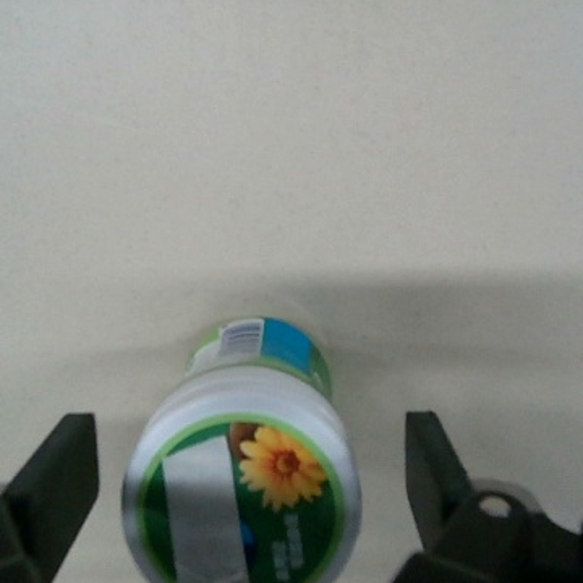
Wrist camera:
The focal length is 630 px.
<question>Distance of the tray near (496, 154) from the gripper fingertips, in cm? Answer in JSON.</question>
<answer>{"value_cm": 12.6}</answer>
